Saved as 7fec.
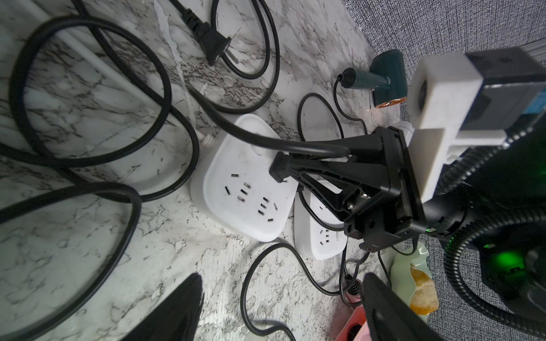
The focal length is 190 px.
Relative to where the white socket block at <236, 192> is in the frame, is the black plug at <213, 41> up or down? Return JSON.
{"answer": "up"}
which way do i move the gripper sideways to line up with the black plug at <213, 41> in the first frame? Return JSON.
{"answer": "left"}
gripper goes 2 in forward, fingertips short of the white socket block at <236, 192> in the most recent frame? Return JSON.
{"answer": true}
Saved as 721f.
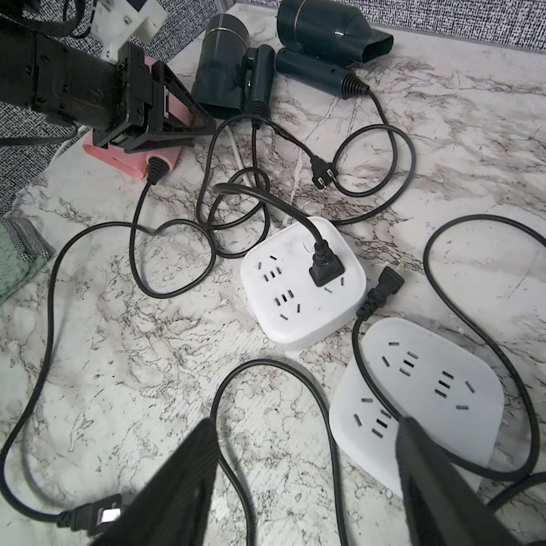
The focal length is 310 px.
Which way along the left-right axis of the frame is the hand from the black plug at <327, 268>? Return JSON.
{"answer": "left"}
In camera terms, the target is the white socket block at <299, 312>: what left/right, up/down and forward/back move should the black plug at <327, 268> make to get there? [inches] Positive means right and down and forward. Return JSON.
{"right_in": -0.9, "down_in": 1.3, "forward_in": -0.1}
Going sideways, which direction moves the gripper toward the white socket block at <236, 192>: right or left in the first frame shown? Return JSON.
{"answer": "left"}
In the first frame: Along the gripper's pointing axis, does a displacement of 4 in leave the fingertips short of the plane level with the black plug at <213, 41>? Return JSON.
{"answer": true}
